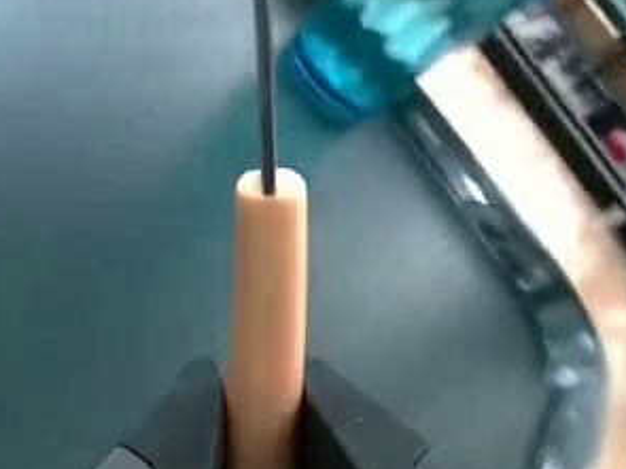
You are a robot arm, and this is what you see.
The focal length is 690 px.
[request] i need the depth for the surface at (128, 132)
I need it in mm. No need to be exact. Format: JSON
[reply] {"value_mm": 270}
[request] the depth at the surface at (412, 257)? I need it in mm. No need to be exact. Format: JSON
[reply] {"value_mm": 385}
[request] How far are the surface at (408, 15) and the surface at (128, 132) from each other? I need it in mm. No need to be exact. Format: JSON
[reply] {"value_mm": 157}
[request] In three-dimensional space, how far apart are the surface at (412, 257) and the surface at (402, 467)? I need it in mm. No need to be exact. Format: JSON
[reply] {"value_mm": 317}
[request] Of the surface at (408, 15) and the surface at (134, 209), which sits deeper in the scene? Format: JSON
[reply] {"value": "surface at (408, 15)"}
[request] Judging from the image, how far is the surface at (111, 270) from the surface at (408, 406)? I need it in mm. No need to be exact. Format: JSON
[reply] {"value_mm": 147}
